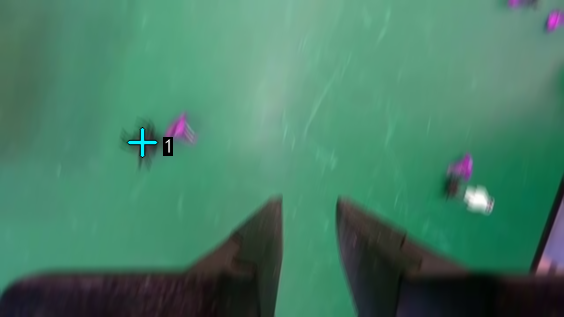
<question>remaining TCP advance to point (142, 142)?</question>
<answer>10.8 cm.</answer>
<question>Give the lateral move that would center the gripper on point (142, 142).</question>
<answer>Left: 11.7 cm.</answer>
